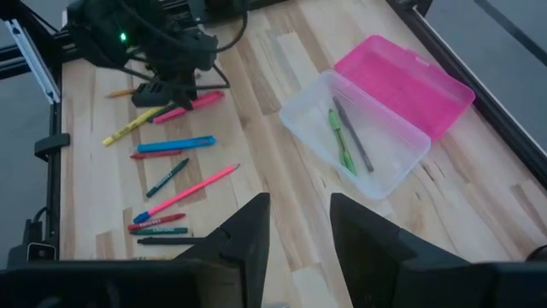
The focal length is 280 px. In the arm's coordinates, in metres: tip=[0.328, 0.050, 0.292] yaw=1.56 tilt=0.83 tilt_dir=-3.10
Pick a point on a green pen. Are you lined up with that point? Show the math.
Green pen: at (341, 138)
Going straight down, the gripper lands at: (292, 269)
Gap right in the picture ≈ 0.086 m
Gap up in the picture ≈ 0.202 m
Picture right, in the arm's axes = (cos(yaw), sin(yaw)) = (cos(1.56), sin(1.56)) = (0.011, 1.000)
Picture up, in the arm's axes = (-sin(yaw), cos(yaw)) = (-1.000, 0.011)
Move = gap right * picture right + gap up * picture up = 0.086 * (0.011, 1.000) + 0.202 * (-1.000, 0.011) = (-0.201, 0.088) m
New position = tip + move = (0.328, 0.050) + (-0.201, 0.088) = (0.127, 0.138) m
Distance to move = sqrt((-0.201)^2 + 0.088^2) = 0.219 m
Lined up (within 0.02 m)? 0.219 >= 0.02, so no
